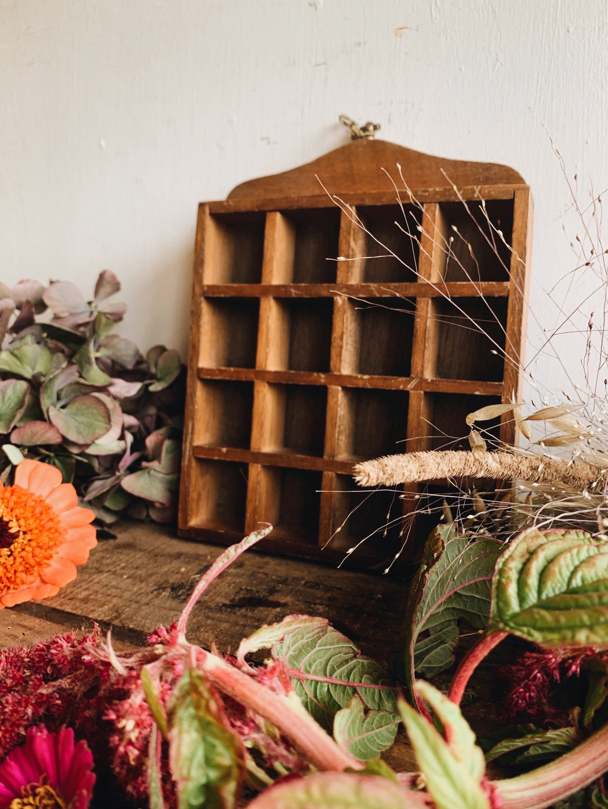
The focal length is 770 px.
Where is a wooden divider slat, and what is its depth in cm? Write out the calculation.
Location: (358, 289)
Edges: (203, 289), (508, 289)
Span in the image = 508 - 203 = 305 px
True span ≈ 17.8 cm
Distance = focal length · true span / span in the image = 770 · 17.8 / 305 = 44.9 cm
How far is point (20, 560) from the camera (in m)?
0.367
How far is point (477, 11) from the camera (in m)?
0.473
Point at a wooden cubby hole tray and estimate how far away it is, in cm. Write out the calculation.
Location: (347, 341)
Edges: (230, 542), (450, 160)
Span in the image = √((450 - 230)² + (542 - 160)²) = 441 px
True span ≈ 27.5 cm
Distance = focal length · true span / span in the image = 770 · 27.5 / 441 = 48.0 cm
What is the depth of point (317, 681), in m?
0.288
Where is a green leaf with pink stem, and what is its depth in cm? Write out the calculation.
Location: (446, 598)
Edges: (412, 692), (469, 538)
Span in the image = √((469 - 412)² + (692 - 538)²) = 164 px
True span ≈ 6.8 cm
Distance = focal length · true span / span in the image = 770 · 6.8 / 164 = 31.9 cm
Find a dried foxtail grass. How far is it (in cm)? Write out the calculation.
Location: (475, 469)
Edges: (357, 467), (604, 472)
Span in the image = √((604 - 357)² + (472 - 467)²) = 247 px
True span ≈ 11.6 cm
Distance = focal length · true span / span in the image = 770 · 11.6 / 247 = 36.2 cm
